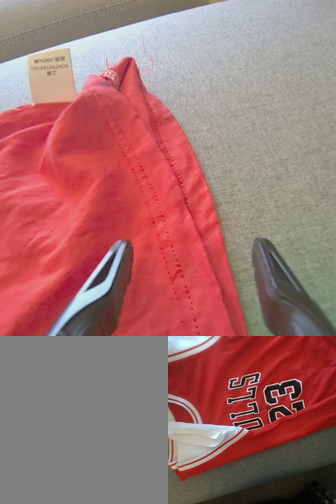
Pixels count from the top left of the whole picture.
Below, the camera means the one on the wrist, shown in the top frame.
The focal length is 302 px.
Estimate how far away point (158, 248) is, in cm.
12.3
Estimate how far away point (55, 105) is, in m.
0.187
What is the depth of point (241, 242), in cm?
12.2
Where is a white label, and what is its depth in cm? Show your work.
Position in the image: (50, 77)
Endpoints: (29, 79), (73, 73)
Size in the image = √((73 − 29)² + (79 − 73)²) = 44 px
Real size ≈ 2.8 cm
Distance = focal length × real size / size in the image = 302 × 2.8 / 44 = 19.2 cm
